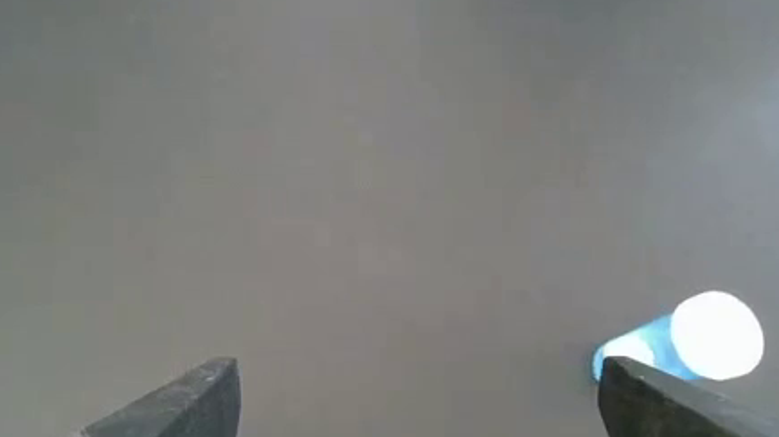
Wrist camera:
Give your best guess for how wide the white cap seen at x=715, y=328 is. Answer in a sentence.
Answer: The true width of the white cap seen at x=715, y=328 is 28 mm.
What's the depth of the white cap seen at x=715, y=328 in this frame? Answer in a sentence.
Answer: The white cap seen at x=715, y=328 is at a depth of 182 mm.
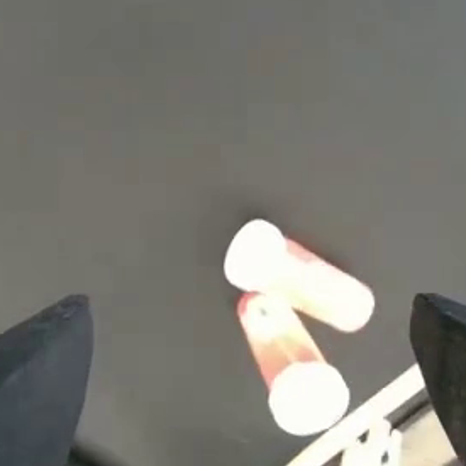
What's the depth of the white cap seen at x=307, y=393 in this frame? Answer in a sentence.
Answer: The white cap seen at x=307, y=393 is at a depth of 190 mm.
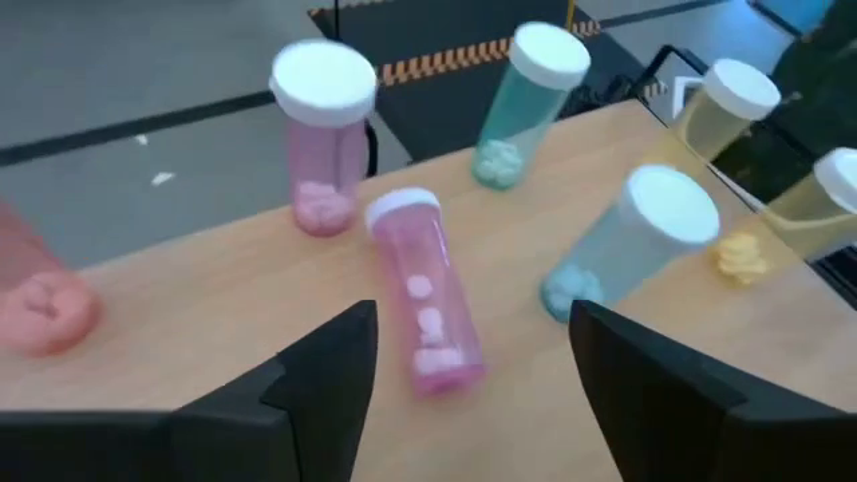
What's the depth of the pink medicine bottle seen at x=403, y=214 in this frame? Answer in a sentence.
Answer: The pink medicine bottle seen at x=403, y=214 is at a depth of 156 mm.
